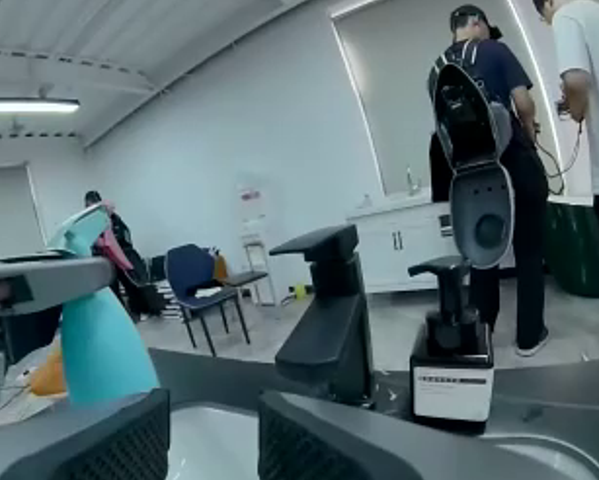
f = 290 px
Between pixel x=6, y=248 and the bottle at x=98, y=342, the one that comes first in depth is the bottle at x=98, y=342.
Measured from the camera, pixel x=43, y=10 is 4 feet away.
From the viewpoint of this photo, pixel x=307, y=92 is 9 feet away.
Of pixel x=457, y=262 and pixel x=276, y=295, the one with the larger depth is pixel x=276, y=295.
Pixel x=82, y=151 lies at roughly 12 feet from the camera.
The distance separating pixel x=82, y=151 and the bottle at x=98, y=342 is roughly 17 feet.
